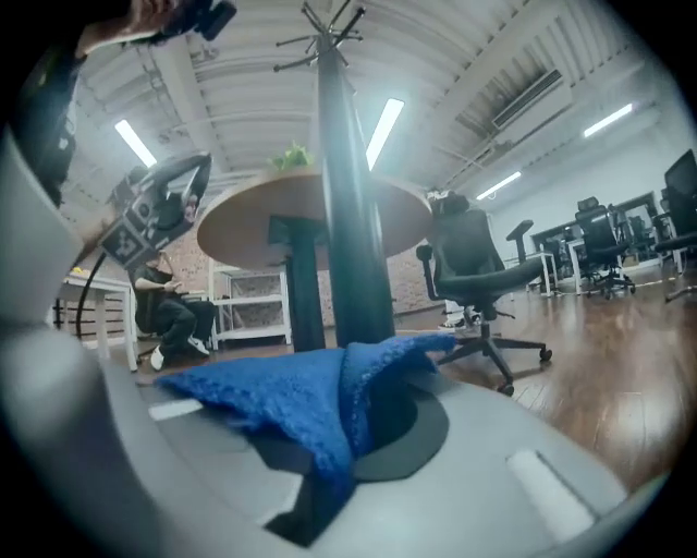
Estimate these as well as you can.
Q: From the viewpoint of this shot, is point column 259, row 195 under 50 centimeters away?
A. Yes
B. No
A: A. Yes
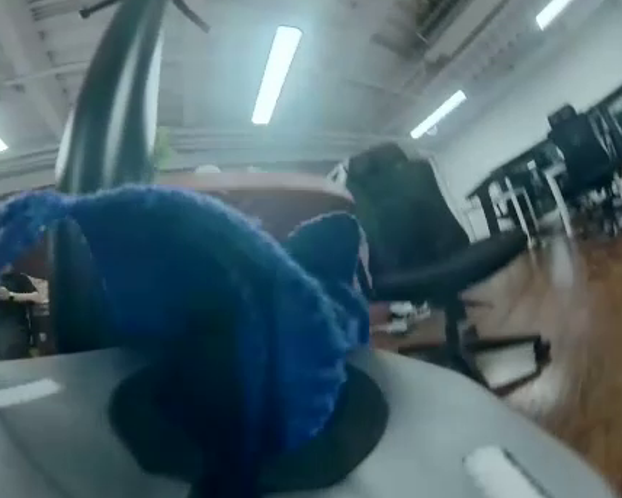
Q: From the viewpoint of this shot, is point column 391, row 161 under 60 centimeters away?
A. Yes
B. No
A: B. No
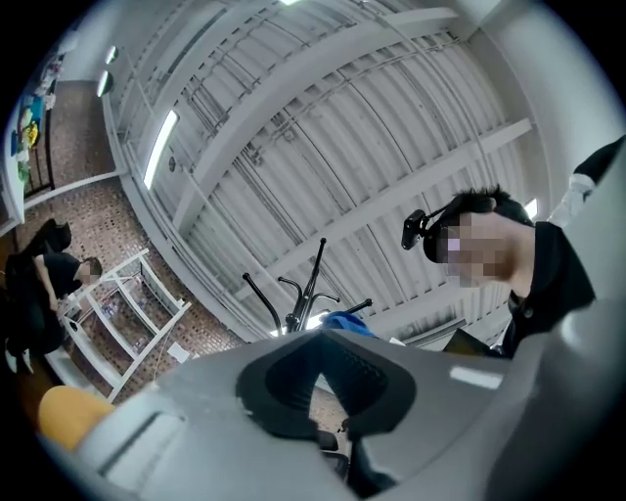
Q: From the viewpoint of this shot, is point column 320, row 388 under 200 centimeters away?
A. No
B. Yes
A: A. No
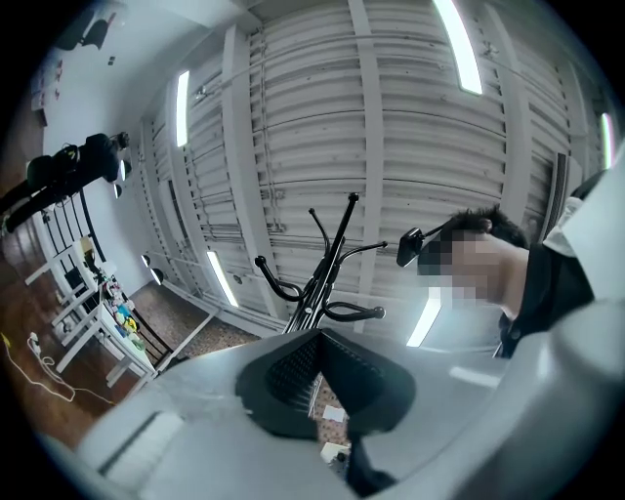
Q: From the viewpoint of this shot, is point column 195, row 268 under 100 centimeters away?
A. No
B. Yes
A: A. No
